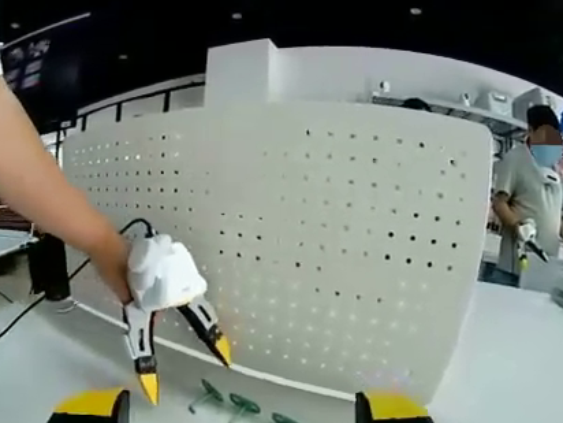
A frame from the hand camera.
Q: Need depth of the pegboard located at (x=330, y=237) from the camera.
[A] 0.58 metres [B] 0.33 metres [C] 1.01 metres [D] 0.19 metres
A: B
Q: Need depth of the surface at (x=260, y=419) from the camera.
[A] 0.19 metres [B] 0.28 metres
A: B
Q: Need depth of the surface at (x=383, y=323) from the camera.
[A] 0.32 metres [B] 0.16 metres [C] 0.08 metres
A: A
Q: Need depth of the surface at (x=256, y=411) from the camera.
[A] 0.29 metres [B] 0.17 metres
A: A
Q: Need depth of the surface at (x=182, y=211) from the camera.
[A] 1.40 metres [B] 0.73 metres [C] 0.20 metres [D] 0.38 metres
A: D
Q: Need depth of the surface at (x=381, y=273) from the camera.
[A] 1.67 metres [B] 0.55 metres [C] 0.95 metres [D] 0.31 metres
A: D
